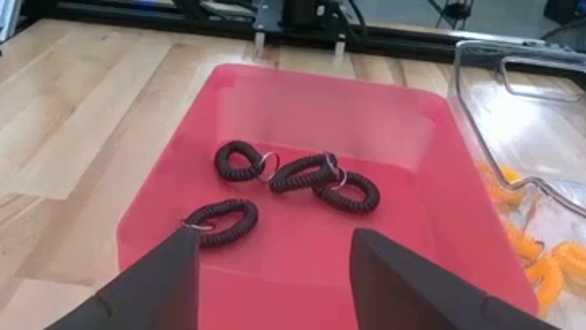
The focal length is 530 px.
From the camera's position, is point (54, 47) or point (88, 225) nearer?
point (88, 225)

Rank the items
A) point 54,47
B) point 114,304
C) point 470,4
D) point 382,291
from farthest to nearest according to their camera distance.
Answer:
point 470,4 → point 54,47 → point 382,291 → point 114,304

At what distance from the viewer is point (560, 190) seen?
471 mm

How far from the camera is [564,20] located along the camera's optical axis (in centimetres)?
407.6

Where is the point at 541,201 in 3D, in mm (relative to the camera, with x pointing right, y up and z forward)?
(199, -29, 450)

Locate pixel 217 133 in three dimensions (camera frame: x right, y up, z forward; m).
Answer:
(-0.066, 0.027, 0.449)

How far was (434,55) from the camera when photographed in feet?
2.42

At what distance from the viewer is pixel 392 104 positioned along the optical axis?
442 millimetres

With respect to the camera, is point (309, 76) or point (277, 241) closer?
point (277, 241)

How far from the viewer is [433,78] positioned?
2.216 ft

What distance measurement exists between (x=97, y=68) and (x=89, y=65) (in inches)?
0.57

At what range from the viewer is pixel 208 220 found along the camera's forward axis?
14.00 inches

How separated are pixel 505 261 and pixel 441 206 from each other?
11.8 cm

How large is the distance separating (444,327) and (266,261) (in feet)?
0.88

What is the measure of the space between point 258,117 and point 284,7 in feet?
0.99

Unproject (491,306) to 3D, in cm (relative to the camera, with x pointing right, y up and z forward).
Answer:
(2.6, -1.9, 7.4)

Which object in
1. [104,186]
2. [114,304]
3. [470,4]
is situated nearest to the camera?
[114,304]

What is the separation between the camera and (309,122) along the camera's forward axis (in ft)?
1.49

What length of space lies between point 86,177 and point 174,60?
27.0 cm

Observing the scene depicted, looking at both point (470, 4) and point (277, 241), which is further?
point (470, 4)

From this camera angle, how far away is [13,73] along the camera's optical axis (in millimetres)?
527

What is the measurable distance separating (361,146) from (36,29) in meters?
0.47

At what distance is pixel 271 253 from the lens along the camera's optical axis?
1.125 ft
